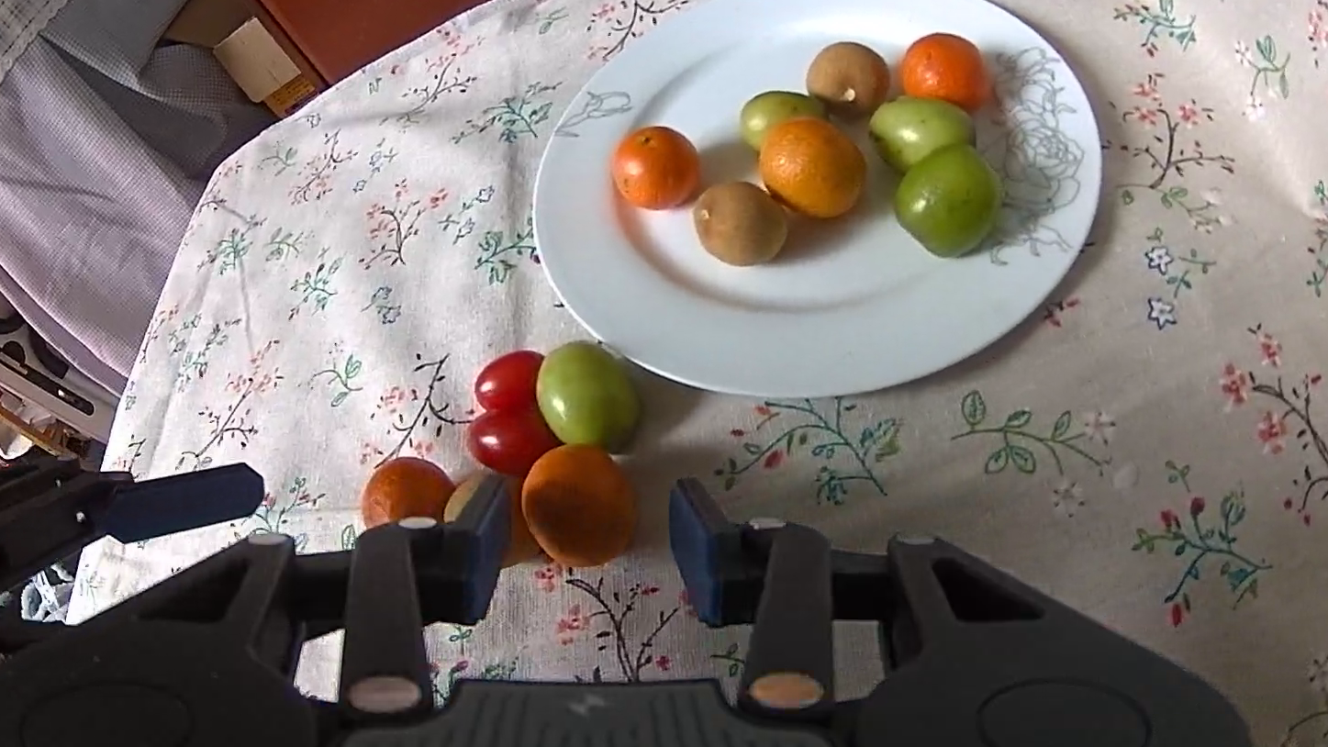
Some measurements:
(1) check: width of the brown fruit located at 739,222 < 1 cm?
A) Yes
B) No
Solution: B
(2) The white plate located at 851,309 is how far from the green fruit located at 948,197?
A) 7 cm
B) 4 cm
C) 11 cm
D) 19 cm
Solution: B
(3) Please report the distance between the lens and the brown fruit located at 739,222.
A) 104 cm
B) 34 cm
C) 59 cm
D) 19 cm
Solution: D
